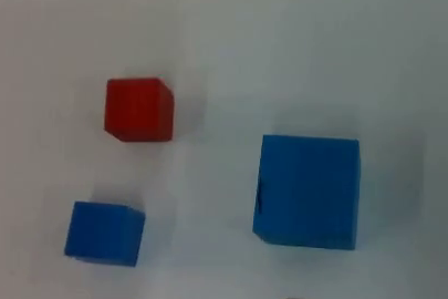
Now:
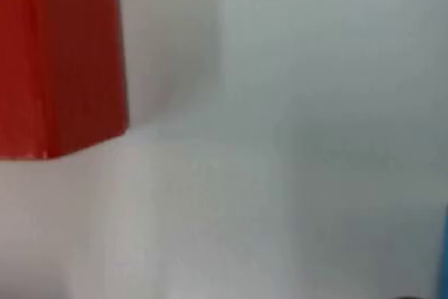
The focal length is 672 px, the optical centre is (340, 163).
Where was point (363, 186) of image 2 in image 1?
[248, 150]
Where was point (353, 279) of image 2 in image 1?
[243, 185]
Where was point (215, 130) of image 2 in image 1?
[191, 131]
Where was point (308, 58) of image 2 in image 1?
[229, 104]
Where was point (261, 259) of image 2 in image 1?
[207, 179]
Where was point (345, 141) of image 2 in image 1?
[242, 133]
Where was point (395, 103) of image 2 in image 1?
[261, 119]
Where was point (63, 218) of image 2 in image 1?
[127, 165]
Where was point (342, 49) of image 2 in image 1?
[242, 101]
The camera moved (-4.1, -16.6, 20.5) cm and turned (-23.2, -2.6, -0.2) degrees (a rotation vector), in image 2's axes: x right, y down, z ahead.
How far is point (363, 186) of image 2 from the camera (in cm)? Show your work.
Match in image 1: (248, 150)
Lens distortion: small
Without the rotation = (248, 150) rotated by (23.2, 2.6, 0.2) degrees = (273, -140)
Disparity in y = -140 - 186 = -326 px
Pixels from centre = -140 - 163 = -303 px
Depth = (focal length × move down - pixels from centre × move ahead) / disparity = (672 × (-16.6) - (-303) × 20.5) / (-326) = (-11155.2 - (-6211.5)) / (-326) = -4943.7 / (-326) = 15.2 cm
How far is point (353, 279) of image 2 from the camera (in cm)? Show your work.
Match in image 1: (243, 185)
Lens distortion: small
Without the rotation = (243, 185) rotated by (23.2, 2.6, 0.2) degrees = (269, -99)
Disparity in y = -99 - 279 = -378 px
Pixels from centre = -99 - 163 = -262 px
Depth = (focal length × move down - pixels from centre × move ahead) / disparity = (672 × (-16.6) - (-262) × 20.5) / (-378) = (-11155.2 - (-5371)) / (-378) = -5784.2 / (-378) = 15.3 cm
